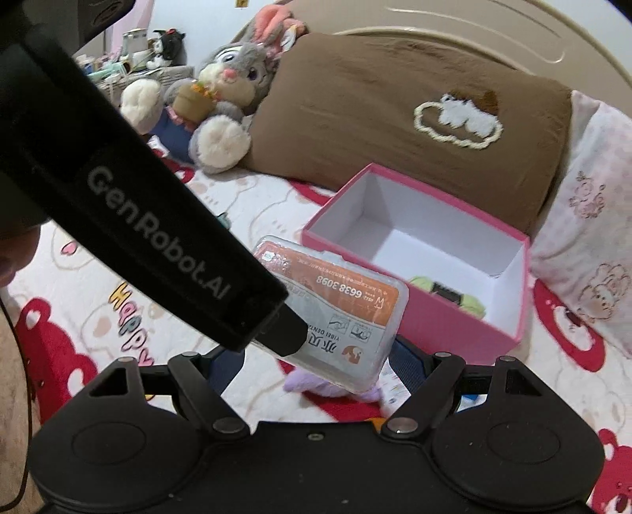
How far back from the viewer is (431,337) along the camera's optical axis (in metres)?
0.334

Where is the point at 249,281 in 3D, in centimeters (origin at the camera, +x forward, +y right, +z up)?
(6.8, -1.5, -0.2)

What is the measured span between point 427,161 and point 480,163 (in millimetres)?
93

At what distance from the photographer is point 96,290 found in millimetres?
367

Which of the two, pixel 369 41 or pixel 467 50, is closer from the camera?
pixel 467 50

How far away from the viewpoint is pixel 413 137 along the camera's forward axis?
447mm

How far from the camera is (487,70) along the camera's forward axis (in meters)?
0.357

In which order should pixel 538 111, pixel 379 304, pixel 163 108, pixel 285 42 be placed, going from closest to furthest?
pixel 379 304 → pixel 538 111 → pixel 163 108 → pixel 285 42

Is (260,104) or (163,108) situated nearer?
(163,108)

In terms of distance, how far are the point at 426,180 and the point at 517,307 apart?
264 millimetres

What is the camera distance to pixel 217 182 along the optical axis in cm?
57.7

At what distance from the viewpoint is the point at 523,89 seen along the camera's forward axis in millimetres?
326

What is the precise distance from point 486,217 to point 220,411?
45.2cm

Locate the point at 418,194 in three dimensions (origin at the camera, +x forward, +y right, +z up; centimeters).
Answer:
(43.7, 16.6, 12.8)

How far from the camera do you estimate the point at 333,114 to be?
1.641ft

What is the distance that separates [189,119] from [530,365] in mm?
781

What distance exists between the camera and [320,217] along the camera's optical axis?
36.9 cm

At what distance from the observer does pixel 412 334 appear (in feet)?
1.151

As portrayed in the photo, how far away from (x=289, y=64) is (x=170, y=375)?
69.5 centimetres

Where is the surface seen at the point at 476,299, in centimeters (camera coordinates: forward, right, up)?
(33.8, 20.8, -3.2)

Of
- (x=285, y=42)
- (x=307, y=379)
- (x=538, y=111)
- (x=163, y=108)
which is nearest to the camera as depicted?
(x=307, y=379)

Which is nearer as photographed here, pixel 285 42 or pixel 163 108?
pixel 163 108

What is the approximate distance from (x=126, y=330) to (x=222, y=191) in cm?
33.8
